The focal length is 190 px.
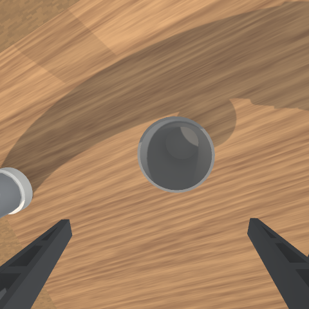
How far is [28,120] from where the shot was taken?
0.36 meters

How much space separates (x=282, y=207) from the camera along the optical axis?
11.41 inches

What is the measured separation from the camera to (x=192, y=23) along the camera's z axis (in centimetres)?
26.9

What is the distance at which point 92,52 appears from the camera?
1.012ft

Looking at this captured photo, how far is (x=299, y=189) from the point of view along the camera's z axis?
28.0 cm

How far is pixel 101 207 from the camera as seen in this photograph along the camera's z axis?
36.0cm

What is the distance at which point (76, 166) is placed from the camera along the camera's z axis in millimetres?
355

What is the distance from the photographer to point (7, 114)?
36.4cm

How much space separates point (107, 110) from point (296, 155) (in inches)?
12.02

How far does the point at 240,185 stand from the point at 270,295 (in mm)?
211

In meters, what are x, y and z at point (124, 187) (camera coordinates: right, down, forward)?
(-0.052, 0.059, 0.342)

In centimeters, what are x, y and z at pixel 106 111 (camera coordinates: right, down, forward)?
(-8.1, -7.2, 32.3)

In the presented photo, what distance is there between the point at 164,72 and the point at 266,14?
15.6 cm

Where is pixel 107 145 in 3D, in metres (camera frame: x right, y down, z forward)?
(-0.080, -0.016, 0.333)

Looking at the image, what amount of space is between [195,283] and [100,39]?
45.1 centimetres

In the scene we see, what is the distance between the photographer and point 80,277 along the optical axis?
1.321 ft
